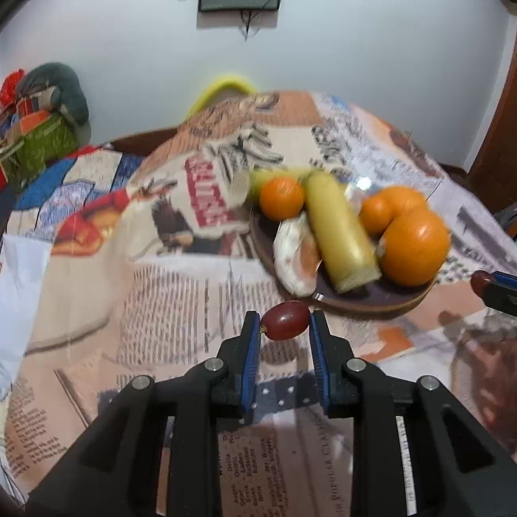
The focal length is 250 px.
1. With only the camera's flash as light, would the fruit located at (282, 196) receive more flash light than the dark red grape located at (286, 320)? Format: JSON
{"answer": "no"}
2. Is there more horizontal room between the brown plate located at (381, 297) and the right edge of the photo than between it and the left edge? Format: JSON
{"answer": "no"}
